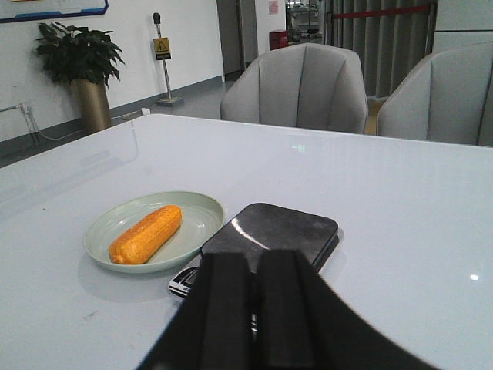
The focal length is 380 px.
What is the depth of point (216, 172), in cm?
76.5
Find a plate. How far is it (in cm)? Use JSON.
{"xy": [202, 212], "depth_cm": 59.5}
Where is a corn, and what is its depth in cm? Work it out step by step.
Position in the image: (135, 246)
Edge pixels: (137, 223), (157, 249)
Span in the image = √((157 − 137)² + (249 − 223)²) = 33 px
Physical span ≈ 4.3 cm
Depth = focal length × physical span ÷ span in the image = 380 × 4.3 ÷ 33 = 49.5 cm
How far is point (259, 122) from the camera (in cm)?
130.0
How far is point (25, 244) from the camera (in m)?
0.574
